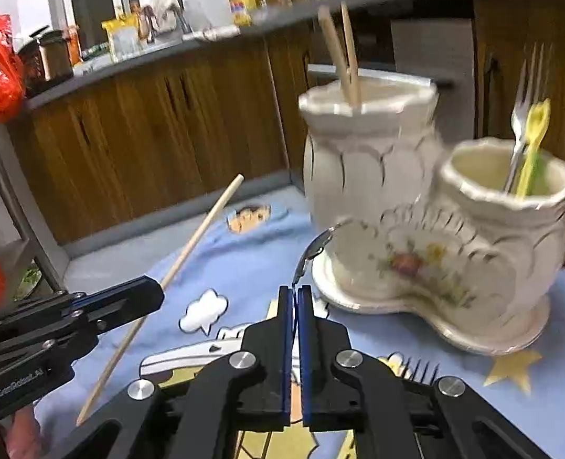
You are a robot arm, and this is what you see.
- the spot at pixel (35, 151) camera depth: 1069 mm
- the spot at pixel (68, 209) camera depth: 1252 mm
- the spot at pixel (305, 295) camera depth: 114 mm
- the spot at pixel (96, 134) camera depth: 1147 mm
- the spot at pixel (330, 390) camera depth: 74 mm
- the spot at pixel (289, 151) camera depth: 1434 mm
